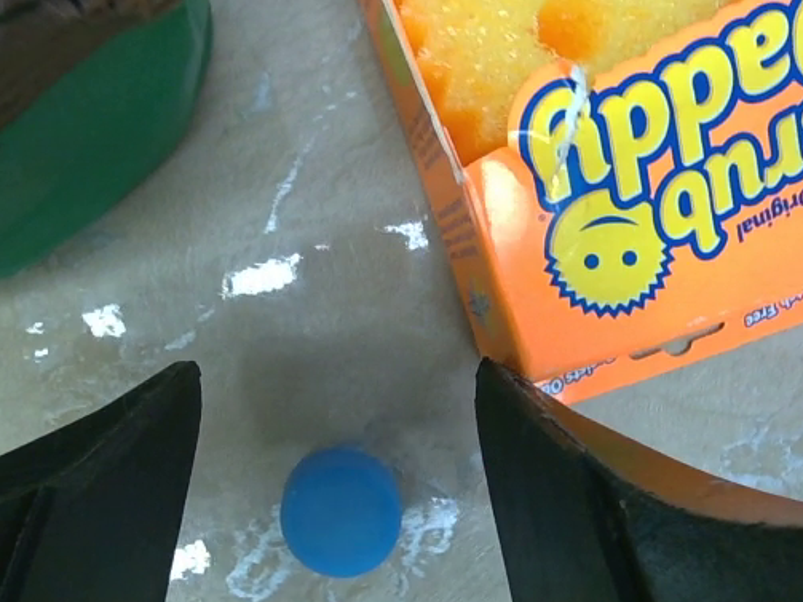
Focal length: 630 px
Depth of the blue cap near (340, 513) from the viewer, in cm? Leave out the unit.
16
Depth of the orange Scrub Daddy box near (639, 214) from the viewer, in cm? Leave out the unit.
13
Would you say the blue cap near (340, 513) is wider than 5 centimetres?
No.
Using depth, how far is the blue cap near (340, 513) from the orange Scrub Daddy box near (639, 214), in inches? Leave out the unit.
4
